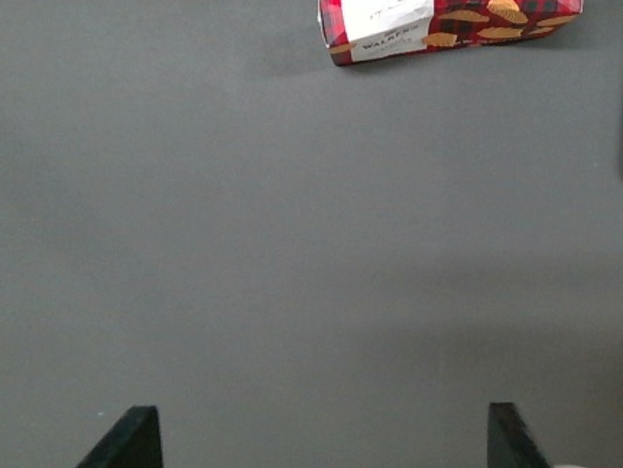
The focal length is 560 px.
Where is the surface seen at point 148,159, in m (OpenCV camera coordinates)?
(-0.167, -0.077, 0.594)

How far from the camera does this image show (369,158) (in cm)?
56.9

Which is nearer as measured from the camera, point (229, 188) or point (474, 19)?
point (474, 19)

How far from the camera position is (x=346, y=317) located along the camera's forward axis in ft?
1.98

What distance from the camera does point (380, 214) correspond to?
0.58m

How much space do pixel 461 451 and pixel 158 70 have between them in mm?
522

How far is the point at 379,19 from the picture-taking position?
44.5 centimetres

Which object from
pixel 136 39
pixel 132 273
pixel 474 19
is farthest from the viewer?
pixel 132 273

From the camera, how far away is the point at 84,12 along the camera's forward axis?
1.881ft

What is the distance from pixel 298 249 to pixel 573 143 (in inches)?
11.85

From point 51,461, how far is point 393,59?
23.29 inches

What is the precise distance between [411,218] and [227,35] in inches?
10.24

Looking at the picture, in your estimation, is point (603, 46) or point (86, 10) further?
point (86, 10)

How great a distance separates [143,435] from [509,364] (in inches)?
20.74

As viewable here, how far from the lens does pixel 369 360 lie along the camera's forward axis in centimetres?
60.9

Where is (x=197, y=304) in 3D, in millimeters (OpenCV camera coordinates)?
(-122, 76, 618)

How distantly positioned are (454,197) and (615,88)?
0.19 meters

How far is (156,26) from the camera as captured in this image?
1.864ft

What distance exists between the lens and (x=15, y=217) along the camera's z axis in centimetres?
62.3

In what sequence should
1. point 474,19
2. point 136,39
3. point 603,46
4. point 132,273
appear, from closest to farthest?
point 474,19, point 603,46, point 136,39, point 132,273

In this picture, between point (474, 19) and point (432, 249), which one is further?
point (432, 249)

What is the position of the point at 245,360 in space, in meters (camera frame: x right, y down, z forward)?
(-0.072, 0.139, 0.625)

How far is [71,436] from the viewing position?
66.5cm
